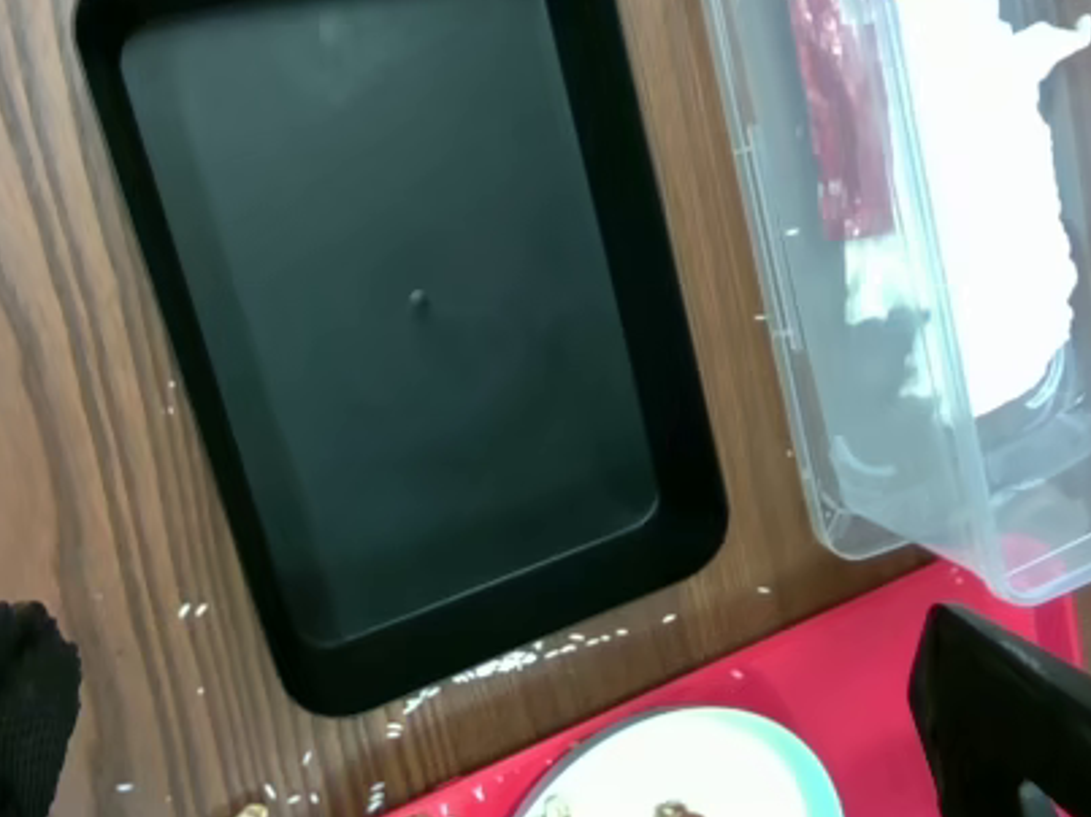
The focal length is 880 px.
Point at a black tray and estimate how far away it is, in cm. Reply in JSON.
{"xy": [358, 71], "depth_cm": 34.0}
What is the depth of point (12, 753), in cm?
8.5
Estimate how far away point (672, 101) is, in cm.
38.3
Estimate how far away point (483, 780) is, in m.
0.375
